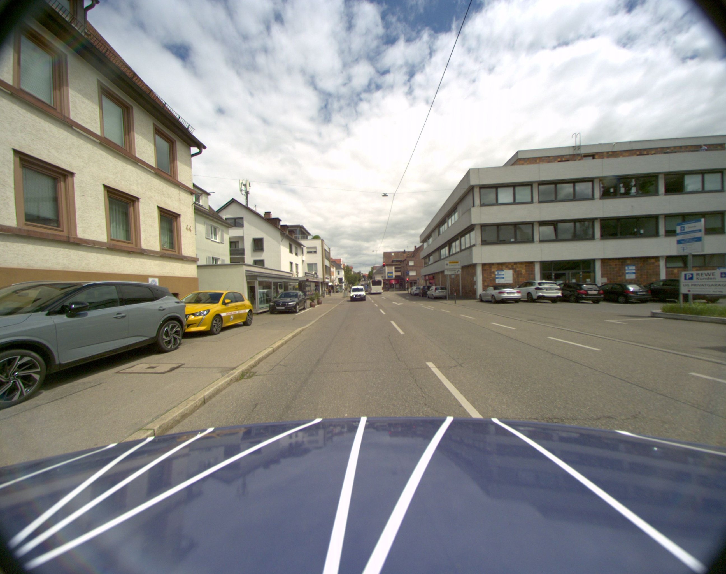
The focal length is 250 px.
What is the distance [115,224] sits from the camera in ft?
25.5

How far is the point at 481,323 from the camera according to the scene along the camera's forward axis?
35.5 ft

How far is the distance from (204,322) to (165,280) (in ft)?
10.4

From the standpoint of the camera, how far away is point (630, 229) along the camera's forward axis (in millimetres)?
25464

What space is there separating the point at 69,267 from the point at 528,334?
12729 mm

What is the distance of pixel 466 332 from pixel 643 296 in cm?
1870

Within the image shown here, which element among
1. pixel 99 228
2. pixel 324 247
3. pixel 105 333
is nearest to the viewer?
pixel 105 333

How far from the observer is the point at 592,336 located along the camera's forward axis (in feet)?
24.8

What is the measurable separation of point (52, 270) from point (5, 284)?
0.89 meters

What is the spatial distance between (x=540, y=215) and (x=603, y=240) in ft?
20.4

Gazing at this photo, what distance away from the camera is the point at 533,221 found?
76.7 ft

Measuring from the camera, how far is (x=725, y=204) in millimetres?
21743

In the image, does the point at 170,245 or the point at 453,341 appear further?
the point at 170,245

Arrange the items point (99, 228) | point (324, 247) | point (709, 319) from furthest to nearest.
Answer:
point (324, 247) > point (709, 319) > point (99, 228)

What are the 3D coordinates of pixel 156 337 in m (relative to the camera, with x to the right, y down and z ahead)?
(-4.49, 1.01, 5.49)

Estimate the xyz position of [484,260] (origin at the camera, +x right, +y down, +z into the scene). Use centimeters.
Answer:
(1102, -265, 2340)

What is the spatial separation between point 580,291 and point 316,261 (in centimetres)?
3933

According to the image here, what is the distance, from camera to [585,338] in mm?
7362

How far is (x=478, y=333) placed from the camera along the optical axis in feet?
28.1

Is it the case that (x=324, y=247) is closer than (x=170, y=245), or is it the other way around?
(x=170, y=245)

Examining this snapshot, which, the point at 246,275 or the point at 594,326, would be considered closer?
the point at 594,326

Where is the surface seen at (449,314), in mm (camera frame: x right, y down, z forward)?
(4729, 1353, 14201)

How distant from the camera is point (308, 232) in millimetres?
55601
